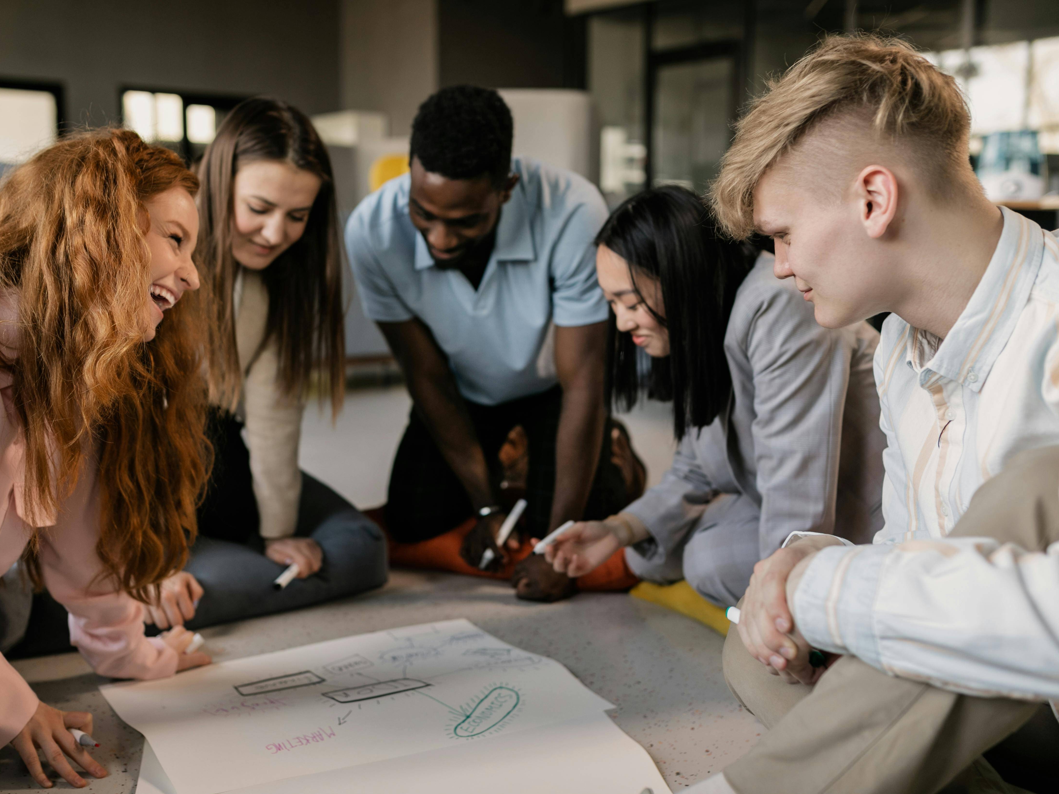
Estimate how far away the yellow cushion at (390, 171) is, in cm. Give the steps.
Endpoints: (368, 179), (408, 156)
Real span ≈ 24.6 cm
Span in pixels = sqrt((408 - 368)^2 + (179 - 156)^2) = 46 px
Focal length ≈ 910 px
Depth = focal length * real span / span in pixels = 910 * 24.6 / 46 = 486.7 cm
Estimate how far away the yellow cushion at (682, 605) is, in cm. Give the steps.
Endpoints: (636, 585), (729, 626)
Real span ≈ 18.7 cm
Span in pixels = sqrt((729 - 636)^2 + (626 - 585)^2) = 102 px
Depth = focal length * real span / span in pixels = 910 * 18.7 / 102 = 166.8 cm
